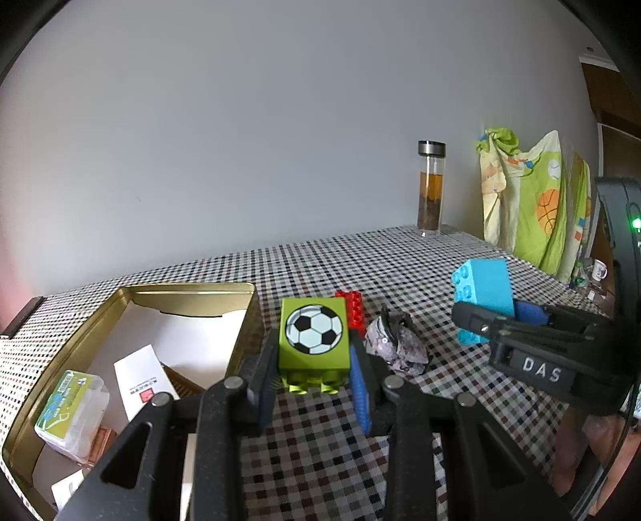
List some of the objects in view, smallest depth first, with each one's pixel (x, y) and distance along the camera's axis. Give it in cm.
1. white small box: [140, 375], 13.2 cm
2. crumpled plastic bag: [395, 338], 19.1 cm
3. red toy block: [354, 308], 24.9 cm
4. clear plastic container: [430, 207], 48.3 cm

